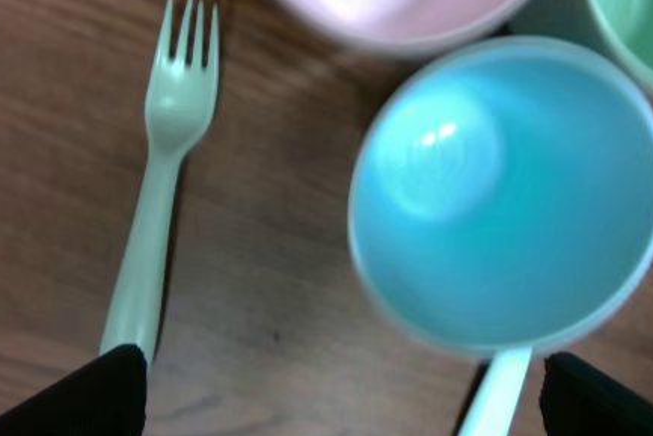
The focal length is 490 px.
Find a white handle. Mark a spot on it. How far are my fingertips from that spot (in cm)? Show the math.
Where the fingertips would meet: pixel (343, 369), depth ≈ 9.5 cm
White handle: pixel (472, 435), depth ≈ 22.1 cm
Forward = object depth - fingertip depth = 22.1 - 9.5 = 12.6 cm
Right of the fingertips ≈ 5.7 cm
Down from the fingertips ≈ 7.5 cm
Total distance = sqrt(forward^2 + right^2 + down^2) = sqrt(12.6^2 + 5.7^2 + 7.5^2) = 15.7 cm
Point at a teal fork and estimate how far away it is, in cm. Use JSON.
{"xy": [181, 95], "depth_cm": 18.2}
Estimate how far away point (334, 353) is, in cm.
21.5
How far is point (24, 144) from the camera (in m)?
0.19
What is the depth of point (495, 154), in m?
0.19
